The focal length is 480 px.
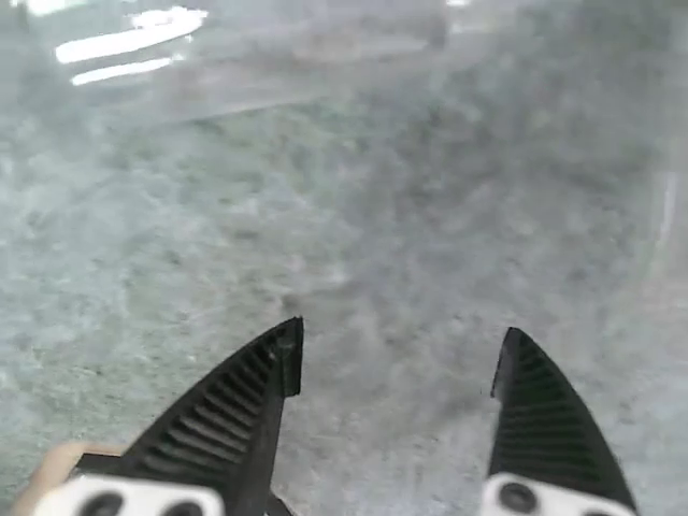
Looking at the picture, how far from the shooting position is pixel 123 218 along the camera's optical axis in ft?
0.494

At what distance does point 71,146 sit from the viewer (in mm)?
142

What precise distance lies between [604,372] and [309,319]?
10.5 centimetres

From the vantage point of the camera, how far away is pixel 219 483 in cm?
8.0

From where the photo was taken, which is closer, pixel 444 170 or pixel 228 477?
pixel 228 477

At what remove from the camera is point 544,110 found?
13.6cm

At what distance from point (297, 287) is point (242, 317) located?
2.2 centimetres

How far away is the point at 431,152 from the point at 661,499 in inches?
6.73

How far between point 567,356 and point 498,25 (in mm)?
109

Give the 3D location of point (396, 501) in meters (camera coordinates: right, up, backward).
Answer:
(0.017, -0.096, -0.193)

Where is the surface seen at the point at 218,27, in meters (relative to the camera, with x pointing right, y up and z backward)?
(-0.036, 0.062, -0.129)

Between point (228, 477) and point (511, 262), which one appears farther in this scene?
point (511, 262)

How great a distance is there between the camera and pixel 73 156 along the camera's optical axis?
0.143m

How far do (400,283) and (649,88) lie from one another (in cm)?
8.9

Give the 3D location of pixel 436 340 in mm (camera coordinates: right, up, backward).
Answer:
(29, -28, -165)

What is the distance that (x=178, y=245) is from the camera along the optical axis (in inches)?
6.04

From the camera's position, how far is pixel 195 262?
15.6 centimetres

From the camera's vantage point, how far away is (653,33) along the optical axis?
128 mm

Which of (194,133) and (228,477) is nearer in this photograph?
(228,477)

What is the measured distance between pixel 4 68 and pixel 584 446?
17.0cm

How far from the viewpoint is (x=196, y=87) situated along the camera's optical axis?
0.135m
